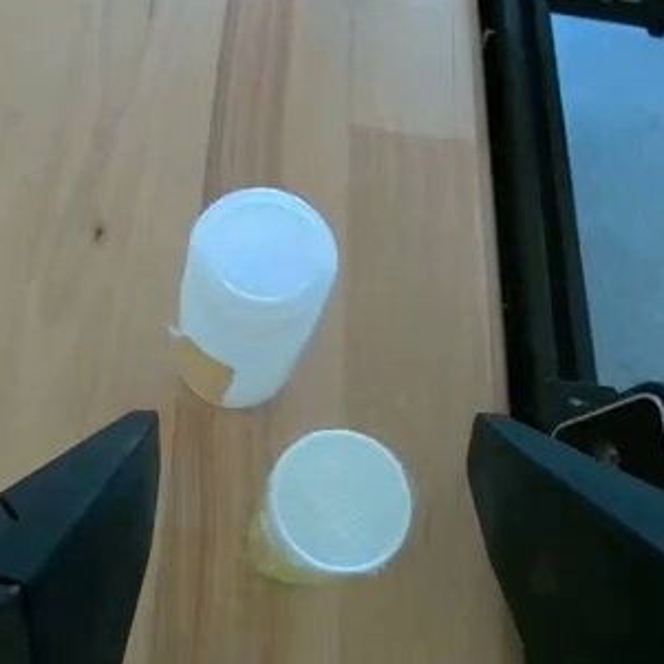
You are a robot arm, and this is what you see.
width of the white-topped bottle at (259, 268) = 1.2 in
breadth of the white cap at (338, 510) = 1.1 in
